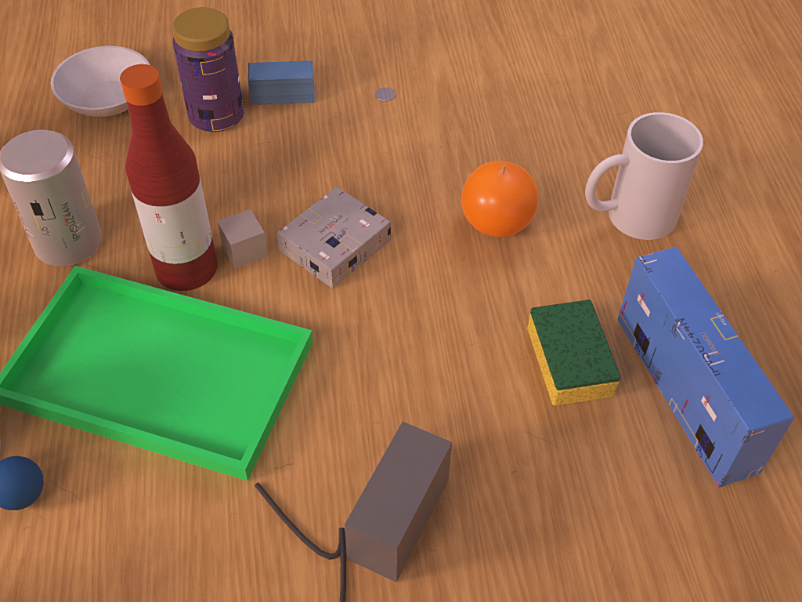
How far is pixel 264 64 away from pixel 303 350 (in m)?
0.377

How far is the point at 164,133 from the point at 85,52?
1.209 ft

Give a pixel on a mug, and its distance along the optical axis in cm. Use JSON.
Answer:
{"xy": [648, 179], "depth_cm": 92.7}

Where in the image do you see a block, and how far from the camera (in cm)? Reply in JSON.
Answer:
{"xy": [243, 238], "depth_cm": 93.8}

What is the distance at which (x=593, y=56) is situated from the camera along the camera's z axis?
45.98 inches

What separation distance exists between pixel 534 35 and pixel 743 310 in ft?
1.464

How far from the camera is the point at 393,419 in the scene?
0.856m

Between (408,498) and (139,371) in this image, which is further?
(139,371)

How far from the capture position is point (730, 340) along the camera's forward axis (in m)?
0.800

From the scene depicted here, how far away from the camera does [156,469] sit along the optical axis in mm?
824

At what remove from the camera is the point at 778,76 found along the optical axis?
3.766 feet

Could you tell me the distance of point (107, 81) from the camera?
1124 mm

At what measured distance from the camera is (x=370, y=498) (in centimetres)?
74.1

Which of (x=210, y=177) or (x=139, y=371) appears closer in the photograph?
(x=139, y=371)

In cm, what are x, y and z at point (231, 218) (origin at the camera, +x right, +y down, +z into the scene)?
(-16.3, -7.9, 95.4)

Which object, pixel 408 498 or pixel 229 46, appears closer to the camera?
pixel 408 498

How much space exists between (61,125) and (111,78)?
8.5 cm

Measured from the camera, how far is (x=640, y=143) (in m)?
0.973

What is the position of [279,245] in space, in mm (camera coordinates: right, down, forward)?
(-118, -54, 966)
